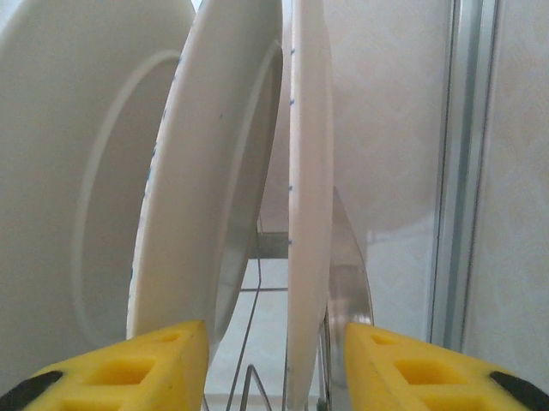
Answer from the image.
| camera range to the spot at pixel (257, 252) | 13.7in |
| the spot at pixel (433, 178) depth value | 14.7in |
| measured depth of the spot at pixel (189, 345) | 3.0in |
